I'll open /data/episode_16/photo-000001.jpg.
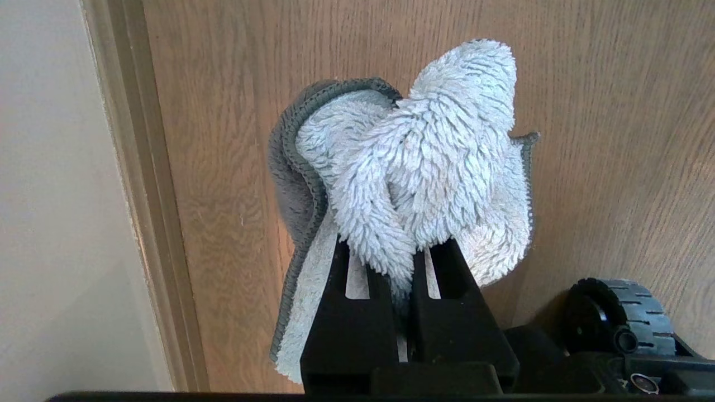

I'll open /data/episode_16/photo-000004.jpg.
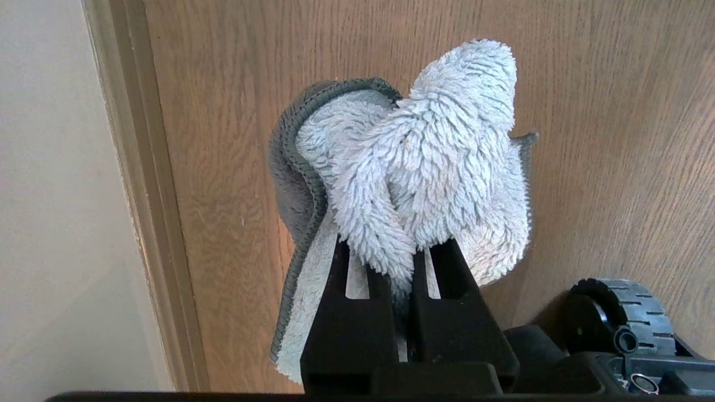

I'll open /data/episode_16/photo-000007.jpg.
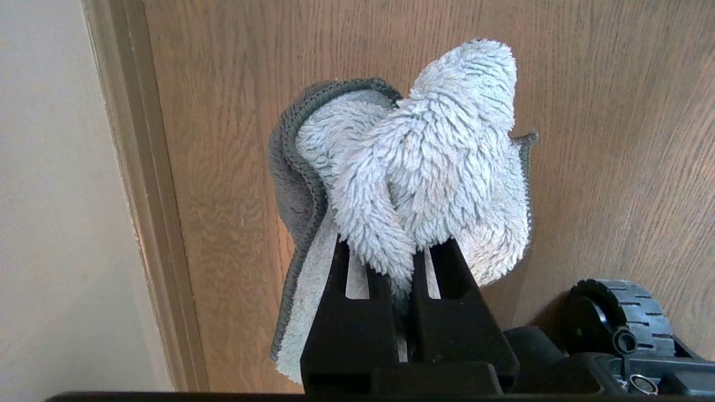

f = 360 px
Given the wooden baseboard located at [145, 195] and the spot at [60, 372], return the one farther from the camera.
The wooden baseboard located at [145, 195]
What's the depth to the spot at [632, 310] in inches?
Approx. 16.8 inches
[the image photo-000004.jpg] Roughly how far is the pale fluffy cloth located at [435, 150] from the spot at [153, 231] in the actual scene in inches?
Approx. 16.7 inches
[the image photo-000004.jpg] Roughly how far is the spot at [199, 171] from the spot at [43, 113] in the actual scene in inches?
Approx. 7.0 inches
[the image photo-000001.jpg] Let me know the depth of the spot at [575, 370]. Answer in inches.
Approx. 14.1 inches
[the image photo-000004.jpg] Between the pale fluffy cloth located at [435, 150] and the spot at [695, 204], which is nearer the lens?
The pale fluffy cloth located at [435, 150]
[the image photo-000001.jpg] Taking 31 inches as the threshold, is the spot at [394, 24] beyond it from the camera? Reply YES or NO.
NO
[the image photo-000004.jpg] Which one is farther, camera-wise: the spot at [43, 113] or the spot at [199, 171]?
The spot at [199, 171]
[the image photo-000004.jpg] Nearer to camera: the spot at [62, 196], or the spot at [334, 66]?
The spot at [62, 196]
